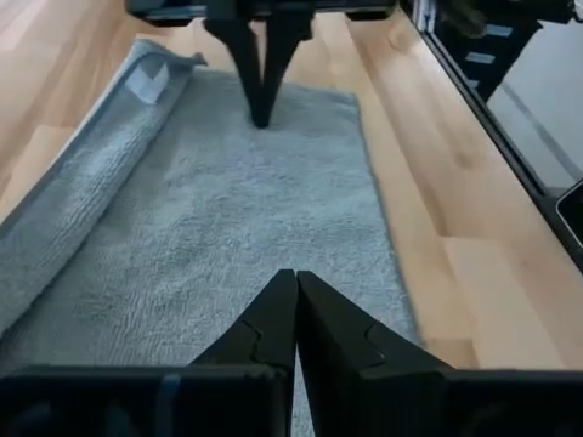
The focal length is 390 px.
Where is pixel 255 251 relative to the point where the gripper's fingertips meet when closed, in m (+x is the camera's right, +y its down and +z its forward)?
(-0.024, -0.001, 0.114)

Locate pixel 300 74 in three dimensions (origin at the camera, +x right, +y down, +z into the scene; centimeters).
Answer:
(0.8, -13.3, 36.5)

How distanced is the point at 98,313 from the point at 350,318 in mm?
149

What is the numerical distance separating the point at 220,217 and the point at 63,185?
0.091 meters

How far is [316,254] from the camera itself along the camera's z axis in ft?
0.763

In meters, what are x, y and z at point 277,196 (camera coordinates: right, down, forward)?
(-0.009, -0.015, 0.257)

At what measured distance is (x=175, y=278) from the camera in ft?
0.660

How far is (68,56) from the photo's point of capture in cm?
31.0

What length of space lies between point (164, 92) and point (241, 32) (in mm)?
72

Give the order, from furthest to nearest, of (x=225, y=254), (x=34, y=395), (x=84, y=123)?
1. (x=84, y=123)
2. (x=225, y=254)
3. (x=34, y=395)

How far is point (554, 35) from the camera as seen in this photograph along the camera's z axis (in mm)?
3168

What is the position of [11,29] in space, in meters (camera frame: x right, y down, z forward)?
(-0.237, -0.160, 0.317)

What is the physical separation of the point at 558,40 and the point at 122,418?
12.956ft

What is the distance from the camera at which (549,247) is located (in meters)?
0.281

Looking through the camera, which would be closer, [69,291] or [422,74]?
[69,291]

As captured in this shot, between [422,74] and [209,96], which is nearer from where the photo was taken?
[209,96]

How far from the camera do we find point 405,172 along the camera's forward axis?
301 mm

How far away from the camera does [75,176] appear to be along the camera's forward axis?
0.726 ft

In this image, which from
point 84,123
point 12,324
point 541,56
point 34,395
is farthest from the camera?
point 541,56

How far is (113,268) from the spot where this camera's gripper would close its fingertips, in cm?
12.9

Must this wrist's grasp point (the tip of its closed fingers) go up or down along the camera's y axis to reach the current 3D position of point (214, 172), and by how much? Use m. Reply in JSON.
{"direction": "up", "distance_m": 0.050}

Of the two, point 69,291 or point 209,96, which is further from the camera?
point 209,96

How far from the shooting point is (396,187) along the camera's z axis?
288 millimetres

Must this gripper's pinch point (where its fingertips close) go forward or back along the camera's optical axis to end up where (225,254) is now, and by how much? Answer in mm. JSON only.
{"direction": "forward", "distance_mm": 109}

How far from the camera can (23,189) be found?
0.216 metres

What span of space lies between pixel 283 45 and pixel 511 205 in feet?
0.673

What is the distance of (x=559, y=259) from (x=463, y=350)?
117 mm
